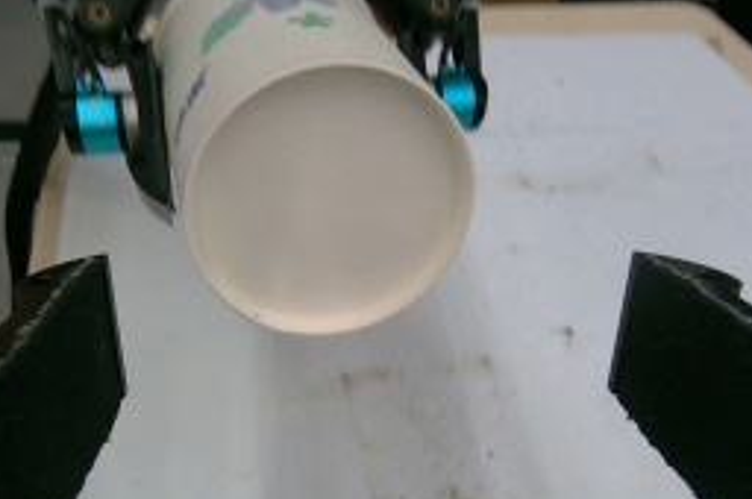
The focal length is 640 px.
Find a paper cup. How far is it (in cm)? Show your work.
Location: (380, 204)
Edge pixels: (171, 165), (459, 128)
Size in pixels = sqrt((459 - 171)**2 + (165 - 128)**2) = 290 px
True size ~ 5.3 cm
Depth = focal length * true size / size in pixels = 640 * 5.3 / 290 = 11.7 cm
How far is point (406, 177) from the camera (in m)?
0.12
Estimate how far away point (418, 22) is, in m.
0.17
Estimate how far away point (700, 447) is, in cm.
8.6
